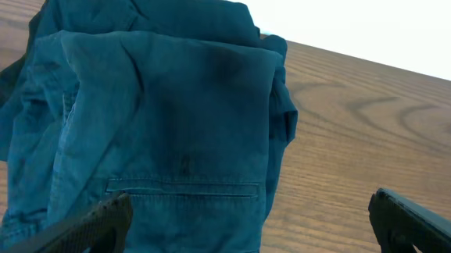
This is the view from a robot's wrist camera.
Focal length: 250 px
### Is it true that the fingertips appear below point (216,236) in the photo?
No.

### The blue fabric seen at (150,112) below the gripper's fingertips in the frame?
No.

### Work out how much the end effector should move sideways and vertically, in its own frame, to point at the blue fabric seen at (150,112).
The gripper should go 4.0 inches left and 1.5 inches down.

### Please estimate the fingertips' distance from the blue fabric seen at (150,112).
Something like 7.5 inches.

